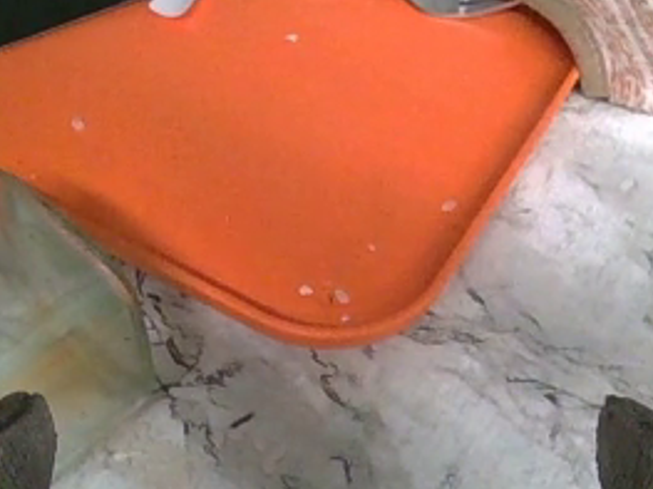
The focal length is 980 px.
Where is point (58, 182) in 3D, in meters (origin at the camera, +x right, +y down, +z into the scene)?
(-0.078, -0.018, 0.285)

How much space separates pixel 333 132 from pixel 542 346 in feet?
0.305

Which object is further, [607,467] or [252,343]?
[252,343]

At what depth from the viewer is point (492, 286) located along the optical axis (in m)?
0.272

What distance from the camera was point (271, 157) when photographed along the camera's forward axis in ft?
0.966

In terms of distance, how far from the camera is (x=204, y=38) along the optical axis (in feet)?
1.067

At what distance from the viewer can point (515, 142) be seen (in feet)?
0.990

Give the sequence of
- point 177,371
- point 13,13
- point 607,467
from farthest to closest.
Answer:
point 13,13, point 177,371, point 607,467

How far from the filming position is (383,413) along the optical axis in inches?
9.64

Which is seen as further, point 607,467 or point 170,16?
point 170,16

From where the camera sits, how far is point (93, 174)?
28.7 cm

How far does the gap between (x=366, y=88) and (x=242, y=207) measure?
0.209 ft

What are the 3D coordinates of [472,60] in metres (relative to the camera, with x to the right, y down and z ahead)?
(0.049, -0.060, 0.325)

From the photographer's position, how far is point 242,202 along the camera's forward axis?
0.927 ft

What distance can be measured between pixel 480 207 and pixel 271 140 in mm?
67

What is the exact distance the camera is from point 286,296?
262mm

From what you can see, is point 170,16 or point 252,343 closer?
point 252,343

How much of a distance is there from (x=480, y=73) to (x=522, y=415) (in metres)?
0.125

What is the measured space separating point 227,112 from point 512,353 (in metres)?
0.116

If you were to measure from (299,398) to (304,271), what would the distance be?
0.125ft

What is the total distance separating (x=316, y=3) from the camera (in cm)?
33.9

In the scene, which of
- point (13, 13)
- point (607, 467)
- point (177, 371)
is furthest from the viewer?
point (13, 13)

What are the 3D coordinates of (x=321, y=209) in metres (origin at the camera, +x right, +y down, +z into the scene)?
(-0.001, -0.010, 0.283)
